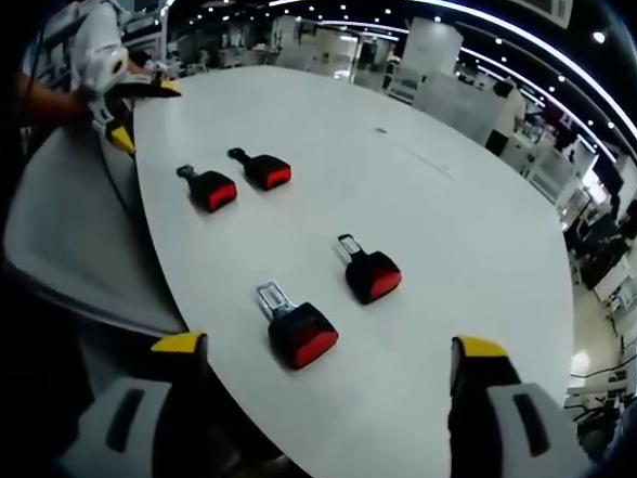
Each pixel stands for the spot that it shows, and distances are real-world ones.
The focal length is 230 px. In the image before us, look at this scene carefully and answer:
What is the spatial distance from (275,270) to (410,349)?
0.552 ft

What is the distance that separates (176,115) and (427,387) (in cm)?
86.8

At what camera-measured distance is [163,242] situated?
246mm

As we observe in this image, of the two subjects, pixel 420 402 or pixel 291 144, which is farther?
pixel 291 144

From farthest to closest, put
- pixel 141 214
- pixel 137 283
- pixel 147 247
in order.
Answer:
pixel 141 214 > pixel 147 247 > pixel 137 283

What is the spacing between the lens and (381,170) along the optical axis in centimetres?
42.5

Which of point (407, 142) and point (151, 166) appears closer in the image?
point (151, 166)

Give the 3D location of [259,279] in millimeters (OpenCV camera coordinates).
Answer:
(-63, 43, 237)

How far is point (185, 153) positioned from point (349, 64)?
5.518 metres

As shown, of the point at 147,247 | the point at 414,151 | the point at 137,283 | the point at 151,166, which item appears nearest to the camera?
the point at 137,283

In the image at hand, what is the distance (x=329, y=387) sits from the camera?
0.173m

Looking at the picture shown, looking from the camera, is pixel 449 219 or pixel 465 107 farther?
pixel 465 107

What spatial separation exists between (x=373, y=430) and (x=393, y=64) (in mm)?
5571

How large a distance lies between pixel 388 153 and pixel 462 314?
390 millimetres

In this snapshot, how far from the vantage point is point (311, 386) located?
0.566ft

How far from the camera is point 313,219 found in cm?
30.7

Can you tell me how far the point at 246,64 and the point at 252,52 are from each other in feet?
1.081

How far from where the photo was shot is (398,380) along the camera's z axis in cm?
18.2

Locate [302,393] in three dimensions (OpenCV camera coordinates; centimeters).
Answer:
(-1.4, 13.5, 16.7)

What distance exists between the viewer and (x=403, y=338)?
212mm

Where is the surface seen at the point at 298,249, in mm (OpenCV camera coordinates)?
(-24, 13, 270)

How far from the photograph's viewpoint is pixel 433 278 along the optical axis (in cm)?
26.9

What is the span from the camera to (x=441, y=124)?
856 millimetres
